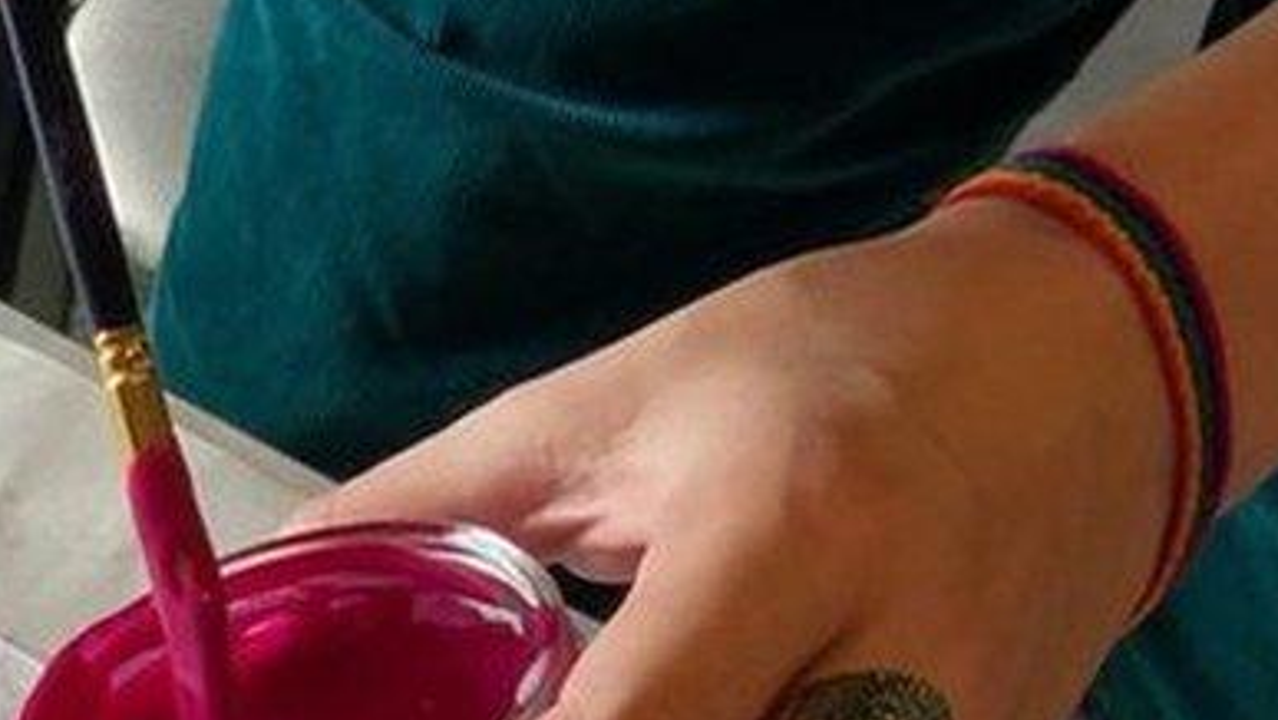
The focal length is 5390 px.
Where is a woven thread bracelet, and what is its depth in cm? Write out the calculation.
Location: (1160, 315)
Opposite edges: (1068, 150), (1220, 510)
Apparent span = sqrt((1220 - 1068)^2 + (510 - 150)^2) = 391 px
True span ≈ 5.7 cm
Distance = focal length * true span / apparent span = 5390 * 5.7 / 391 = 78.6 cm
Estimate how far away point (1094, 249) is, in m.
0.789
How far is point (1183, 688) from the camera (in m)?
1.054
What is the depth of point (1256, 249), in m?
0.797
